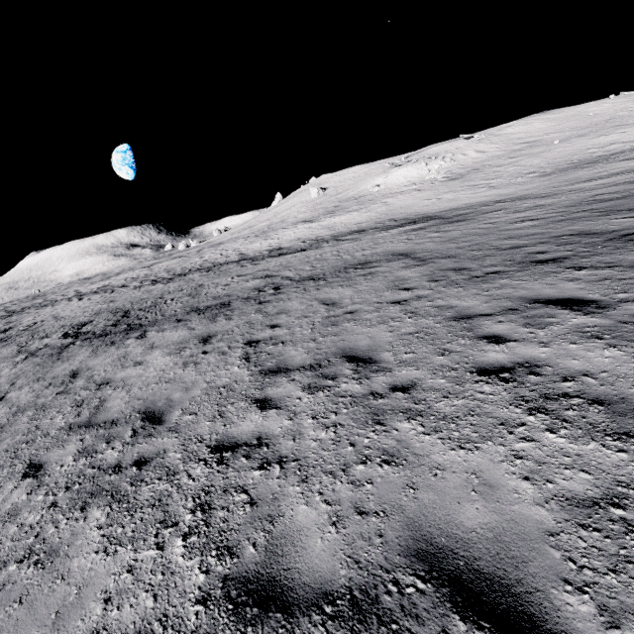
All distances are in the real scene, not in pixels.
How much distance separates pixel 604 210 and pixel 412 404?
1366 centimetres

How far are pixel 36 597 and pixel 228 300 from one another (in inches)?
467

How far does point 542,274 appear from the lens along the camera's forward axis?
778cm

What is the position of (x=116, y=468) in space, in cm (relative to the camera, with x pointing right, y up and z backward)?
(-308, -232, -486)

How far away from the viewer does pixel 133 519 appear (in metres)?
3.82

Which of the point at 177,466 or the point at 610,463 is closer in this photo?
the point at 610,463

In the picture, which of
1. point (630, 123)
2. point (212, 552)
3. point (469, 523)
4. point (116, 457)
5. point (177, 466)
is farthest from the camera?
point (630, 123)

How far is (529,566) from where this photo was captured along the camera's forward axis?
2375 millimetres

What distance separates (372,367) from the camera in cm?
571

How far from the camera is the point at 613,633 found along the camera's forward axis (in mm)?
1937

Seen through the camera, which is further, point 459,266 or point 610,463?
point 459,266

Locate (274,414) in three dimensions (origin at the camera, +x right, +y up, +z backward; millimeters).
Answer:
(-679, -1573, -5109)

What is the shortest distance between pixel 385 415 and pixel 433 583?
2083 mm

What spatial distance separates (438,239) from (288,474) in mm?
14283

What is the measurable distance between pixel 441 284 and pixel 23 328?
29.9 meters

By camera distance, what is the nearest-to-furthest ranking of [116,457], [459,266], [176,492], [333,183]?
[176,492] → [116,457] → [459,266] → [333,183]

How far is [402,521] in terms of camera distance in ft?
9.68

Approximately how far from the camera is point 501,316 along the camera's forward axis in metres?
6.27

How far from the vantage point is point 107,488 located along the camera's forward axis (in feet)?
14.6

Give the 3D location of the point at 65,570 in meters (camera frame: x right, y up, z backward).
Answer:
(-2.70, -2.72, -3.40)

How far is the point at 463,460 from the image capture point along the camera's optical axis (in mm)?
3404

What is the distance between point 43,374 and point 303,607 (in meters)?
12.4

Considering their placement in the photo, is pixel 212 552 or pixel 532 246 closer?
pixel 212 552
